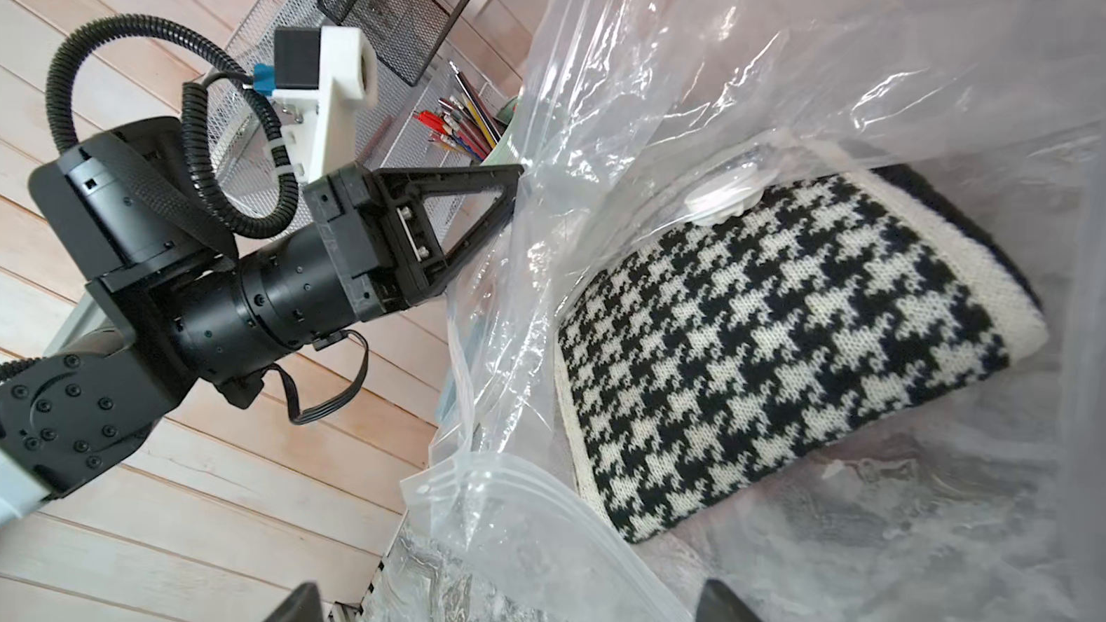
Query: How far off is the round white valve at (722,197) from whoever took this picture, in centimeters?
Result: Roughly 26.3 cm
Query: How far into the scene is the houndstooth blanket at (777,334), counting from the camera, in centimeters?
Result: Roughly 22.2 cm
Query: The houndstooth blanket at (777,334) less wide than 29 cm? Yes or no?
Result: Yes
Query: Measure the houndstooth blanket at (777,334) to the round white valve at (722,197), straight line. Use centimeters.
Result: Roughly 8.4 cm
